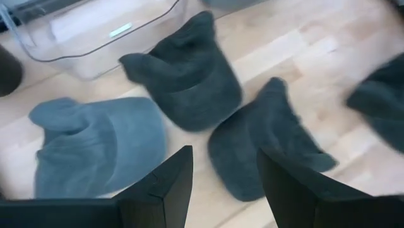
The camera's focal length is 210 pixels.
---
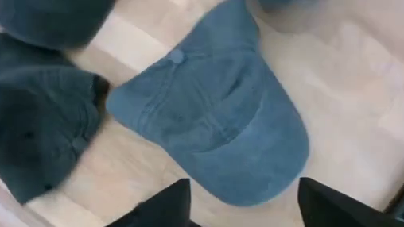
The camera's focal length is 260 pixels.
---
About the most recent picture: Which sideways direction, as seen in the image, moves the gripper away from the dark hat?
right
